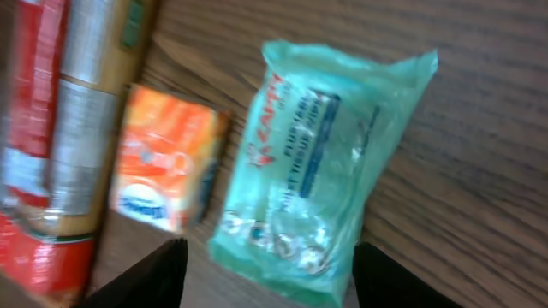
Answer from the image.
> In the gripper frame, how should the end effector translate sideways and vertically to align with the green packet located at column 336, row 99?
Move 0.028m right and 0.042m up.
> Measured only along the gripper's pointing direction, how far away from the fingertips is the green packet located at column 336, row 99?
0.048m or so.
